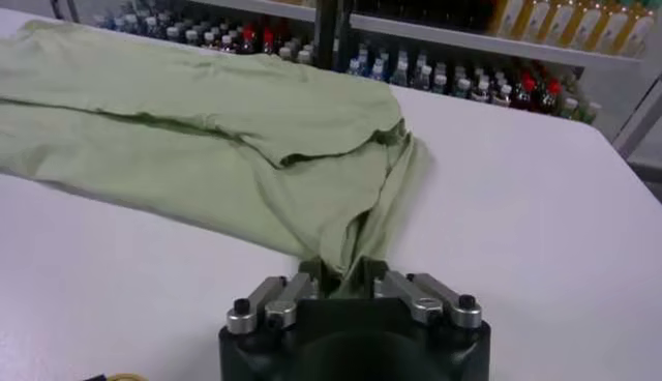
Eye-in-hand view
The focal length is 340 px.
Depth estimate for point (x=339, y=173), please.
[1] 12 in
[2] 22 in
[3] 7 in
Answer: 1
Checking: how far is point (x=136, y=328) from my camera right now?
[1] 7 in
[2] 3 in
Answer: 1
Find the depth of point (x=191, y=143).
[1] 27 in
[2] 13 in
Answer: 2
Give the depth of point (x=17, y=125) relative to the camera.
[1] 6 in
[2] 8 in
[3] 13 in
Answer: 3
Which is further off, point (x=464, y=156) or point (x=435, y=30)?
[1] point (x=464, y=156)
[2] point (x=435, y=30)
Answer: 2
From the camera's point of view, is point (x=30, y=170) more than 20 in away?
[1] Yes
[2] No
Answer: 2
